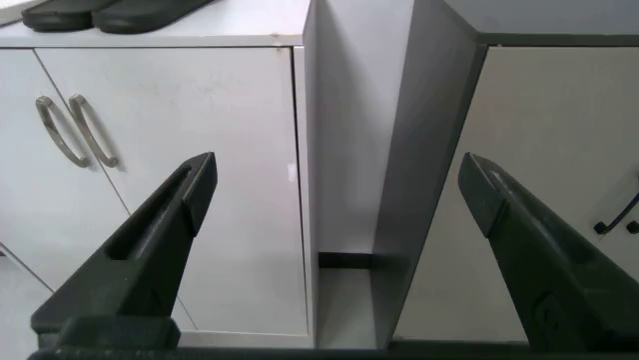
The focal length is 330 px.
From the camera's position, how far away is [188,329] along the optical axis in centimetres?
74.7

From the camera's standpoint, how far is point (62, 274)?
1.891 ft

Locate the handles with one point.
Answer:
(92, 137)

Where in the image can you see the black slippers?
(110, 12)

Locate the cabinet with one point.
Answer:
(230, 120)
